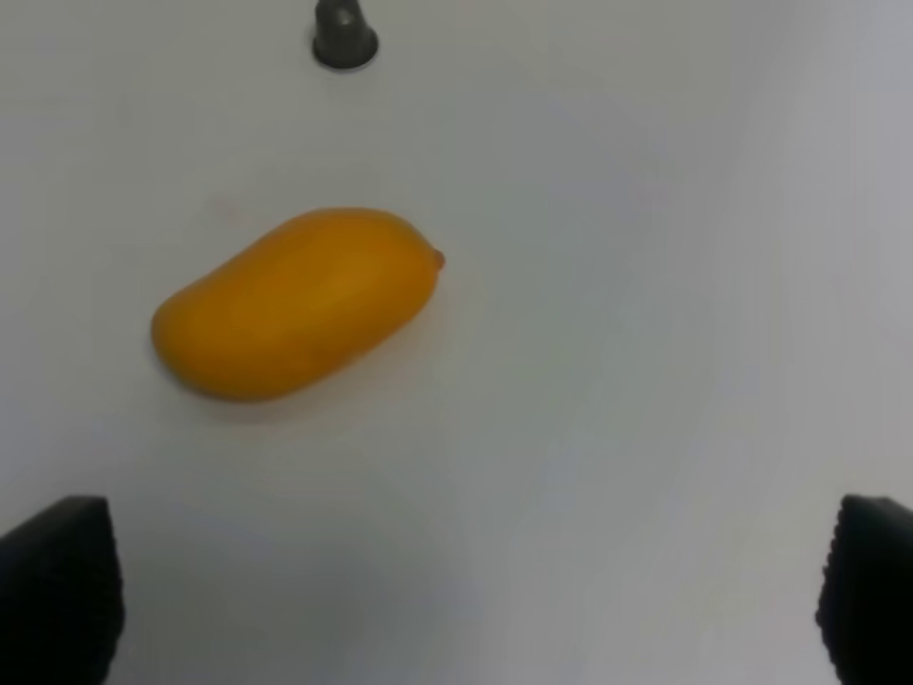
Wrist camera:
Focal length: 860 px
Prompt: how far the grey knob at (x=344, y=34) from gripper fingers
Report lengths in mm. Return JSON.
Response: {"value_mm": 382}

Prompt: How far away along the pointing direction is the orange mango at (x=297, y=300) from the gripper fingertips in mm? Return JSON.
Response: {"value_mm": 223}

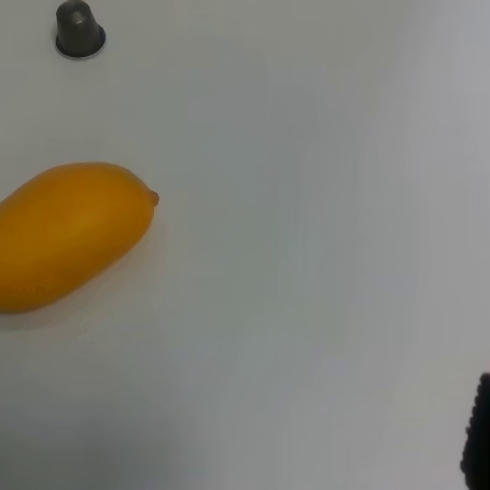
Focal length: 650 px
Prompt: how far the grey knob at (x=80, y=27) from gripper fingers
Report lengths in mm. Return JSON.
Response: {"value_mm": 381}

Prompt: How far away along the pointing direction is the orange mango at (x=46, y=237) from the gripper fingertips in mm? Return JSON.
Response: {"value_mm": 220}

